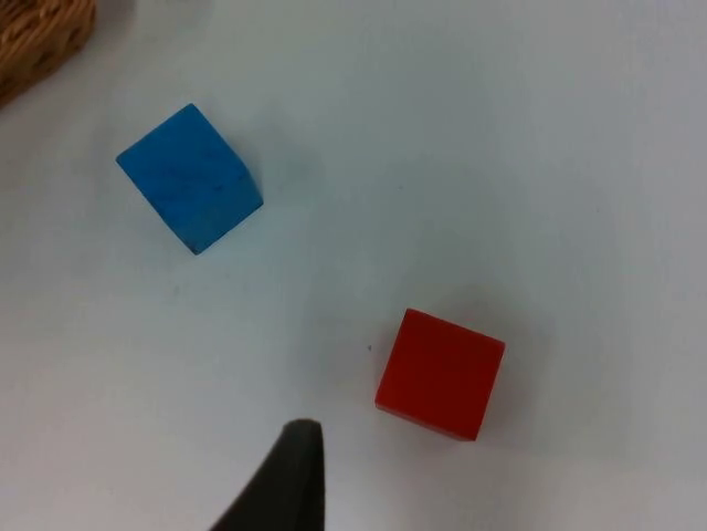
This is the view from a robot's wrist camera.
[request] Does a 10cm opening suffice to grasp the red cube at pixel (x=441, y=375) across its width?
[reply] Yes
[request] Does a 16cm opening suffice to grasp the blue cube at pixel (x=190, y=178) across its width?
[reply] Yes
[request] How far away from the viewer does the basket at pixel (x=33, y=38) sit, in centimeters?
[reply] 35.1cm
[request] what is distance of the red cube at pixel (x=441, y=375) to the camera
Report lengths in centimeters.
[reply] 30.9cm
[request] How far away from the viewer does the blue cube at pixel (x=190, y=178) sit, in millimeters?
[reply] 341mm
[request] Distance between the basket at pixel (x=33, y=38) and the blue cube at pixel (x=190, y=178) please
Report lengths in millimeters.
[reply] 111mm
